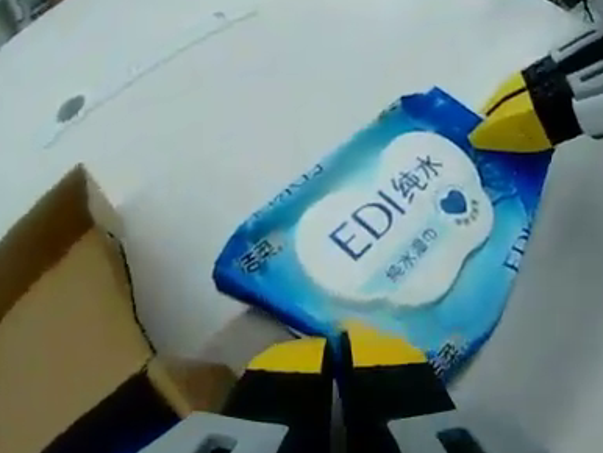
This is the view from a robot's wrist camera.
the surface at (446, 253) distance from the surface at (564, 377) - 12.4cm
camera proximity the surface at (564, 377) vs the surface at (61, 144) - The surface at (564, 377)
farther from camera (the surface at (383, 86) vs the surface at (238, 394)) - The surface at (383, 86)
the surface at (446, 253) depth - 14.6cm
